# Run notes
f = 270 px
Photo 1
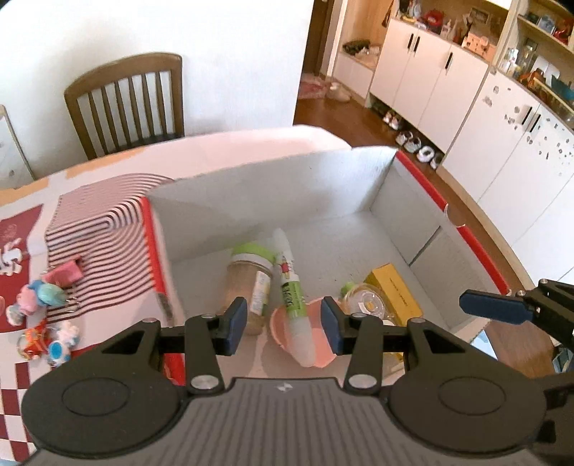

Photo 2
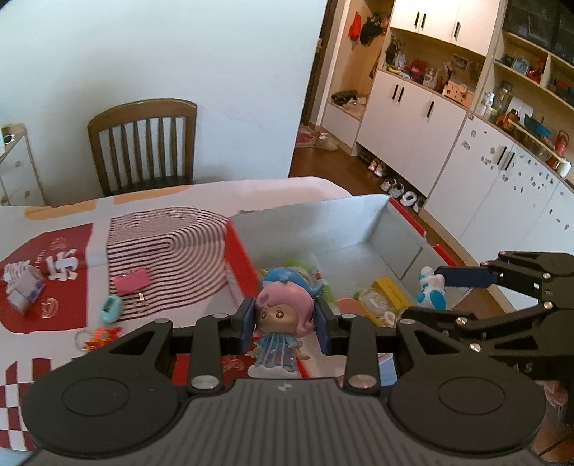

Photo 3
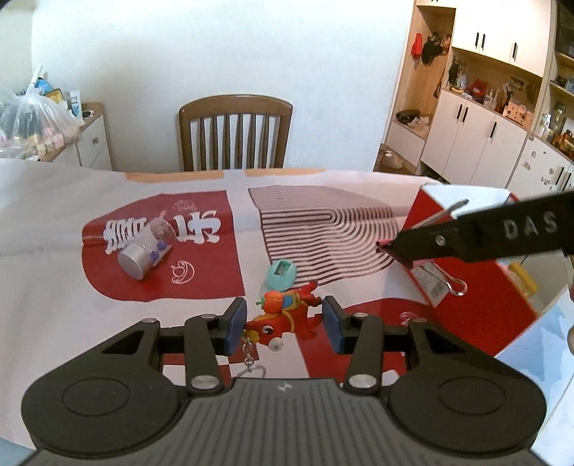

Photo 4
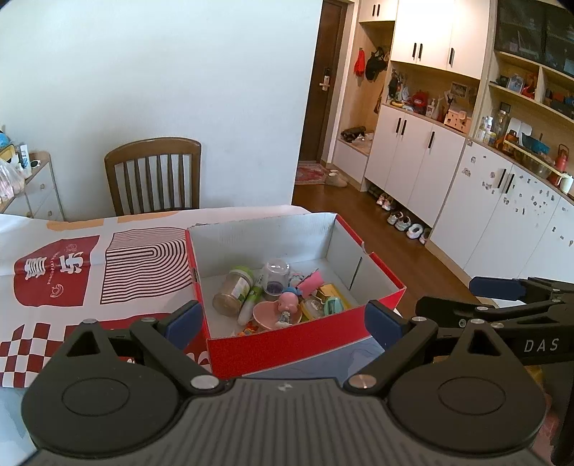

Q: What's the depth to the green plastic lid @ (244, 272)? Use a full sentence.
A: From the look of it, the green plastic lid @ (244, 272) is 16.7 in from the camera.
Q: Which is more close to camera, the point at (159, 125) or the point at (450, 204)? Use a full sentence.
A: Between the point at (450, 204) and the point at (159, 125), the nearer to the camera turns out to be the point at (159, 125).
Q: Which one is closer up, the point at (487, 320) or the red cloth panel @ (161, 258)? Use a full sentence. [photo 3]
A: Between the point at (487, 320) and the red cloth panel @ (161, 258), the one closer to the camera is the point at (487, 320).
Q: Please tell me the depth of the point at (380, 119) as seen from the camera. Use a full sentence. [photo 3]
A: The estimated depth of the point at (380, 119) from the camera is 45.7 in.
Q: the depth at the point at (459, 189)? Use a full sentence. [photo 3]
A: From where the picture was taken, the point at (459, 189) is about 12.5 in away.
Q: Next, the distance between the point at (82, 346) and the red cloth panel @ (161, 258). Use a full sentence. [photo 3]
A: distance from the point at (82, 346) to the red cloth panel @ (161, 258) is roughly 5.5 in
